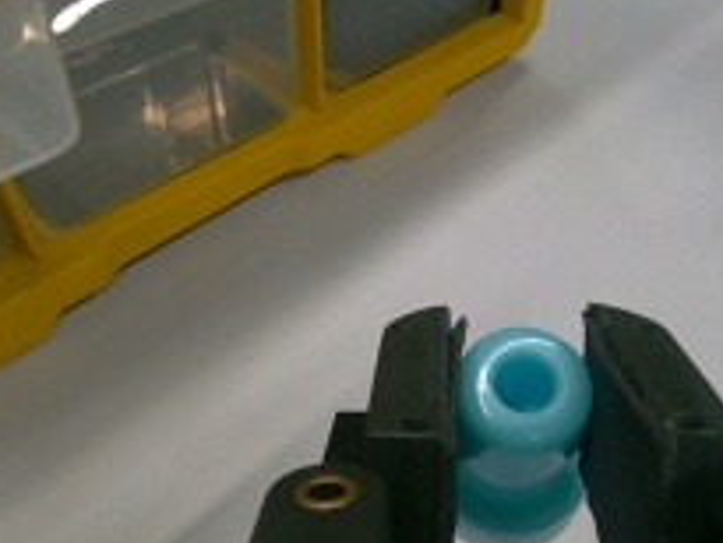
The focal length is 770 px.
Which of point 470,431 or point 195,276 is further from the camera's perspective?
point 195,276

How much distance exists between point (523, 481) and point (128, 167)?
0.212 meters

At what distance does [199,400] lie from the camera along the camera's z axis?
24.9cm

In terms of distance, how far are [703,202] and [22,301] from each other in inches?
10.41

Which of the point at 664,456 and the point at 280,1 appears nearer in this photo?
the point at 664,456

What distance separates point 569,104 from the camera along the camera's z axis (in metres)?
0.365

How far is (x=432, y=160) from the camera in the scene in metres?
0.334

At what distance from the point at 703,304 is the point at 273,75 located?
7.20 inches

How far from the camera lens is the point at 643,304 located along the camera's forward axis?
278 mm

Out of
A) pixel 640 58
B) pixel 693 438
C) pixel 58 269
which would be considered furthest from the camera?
pixel 640 58

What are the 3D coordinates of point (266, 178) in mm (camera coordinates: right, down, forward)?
(-36, -36, 304)

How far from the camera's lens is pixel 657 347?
0.288 feet

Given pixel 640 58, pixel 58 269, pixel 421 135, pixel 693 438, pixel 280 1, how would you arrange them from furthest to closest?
pixel 640 58 → pixel 421 135 → pixel 280 1 → pixel 58 269 → pixel 693 438

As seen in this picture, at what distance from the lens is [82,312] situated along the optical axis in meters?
0.274

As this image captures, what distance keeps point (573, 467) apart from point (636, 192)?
0.253 metres

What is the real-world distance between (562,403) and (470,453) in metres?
0.013

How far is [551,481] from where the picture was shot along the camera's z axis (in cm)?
9.2

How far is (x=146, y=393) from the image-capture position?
25.0cm

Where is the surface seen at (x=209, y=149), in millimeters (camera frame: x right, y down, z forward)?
(-54, -44, 291)

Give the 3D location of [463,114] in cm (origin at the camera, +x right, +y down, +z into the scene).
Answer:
(4.8, -7.2, 35.7)

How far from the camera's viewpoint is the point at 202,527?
0.718ft

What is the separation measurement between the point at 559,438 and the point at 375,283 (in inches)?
7.80

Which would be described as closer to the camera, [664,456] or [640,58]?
[664,456]
